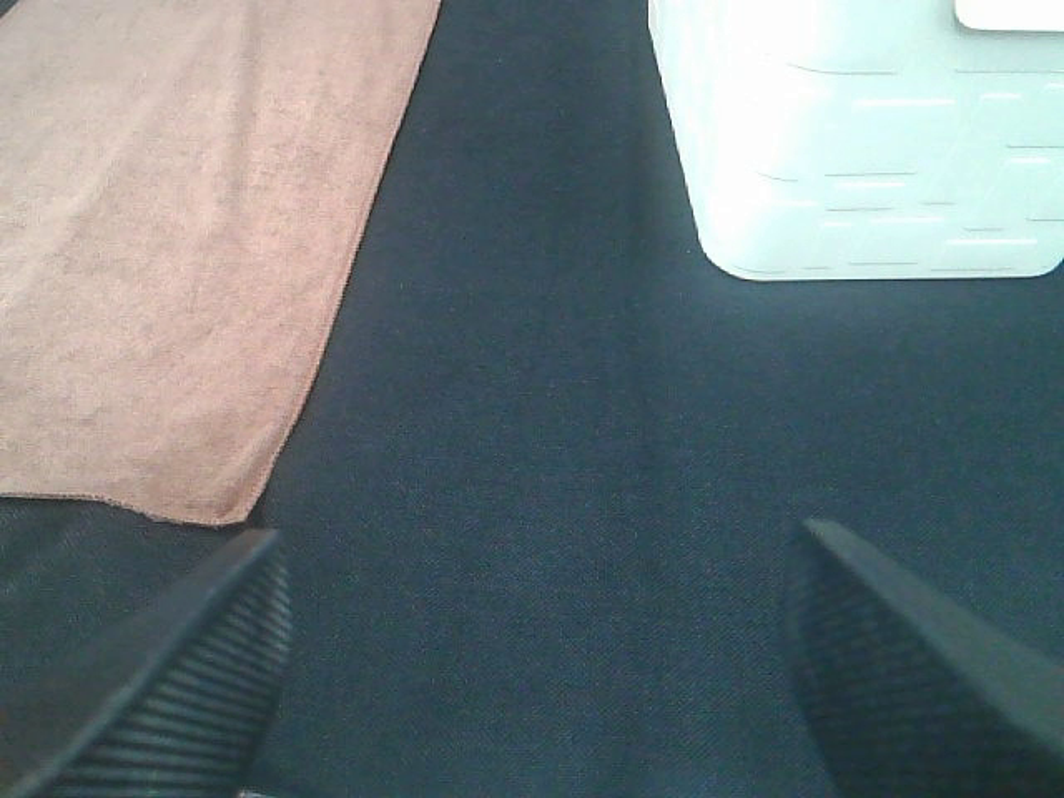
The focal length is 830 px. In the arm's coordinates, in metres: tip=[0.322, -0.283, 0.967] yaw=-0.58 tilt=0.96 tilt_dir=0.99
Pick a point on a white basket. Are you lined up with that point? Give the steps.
White basket: at (866, 140)
Where the gripper would land, going straight down: (513, 795)
Gap right in the picture ~ 0.161 m
Gap up in the picture ~ 0.260 m
Picture right, in the arm's axes = (cos(yaw), sin(yaw)) = (cos(-0.58), sin(-0.58)) = (0.836, -0.548)
Picture up, in the arm's axes = (-sin(yaw), cos(yaw)) = (0.548, 0.836)
Move = gap right * picture right + gap up * picture up = 0.161 * (0.836, -0.548) + 0.260 * (0.548, 0.836) = (0.277, 0.129) m
Target = tip + move = (0.322, -0.283) + (0.277, 0.129) = (0.599, -0.154) m
Distance to move = sqrt(0.277**2 + 0.129**2) = 0.306 m
Lined up (within 0.02 m)? 0.306 >= 0.02, so no
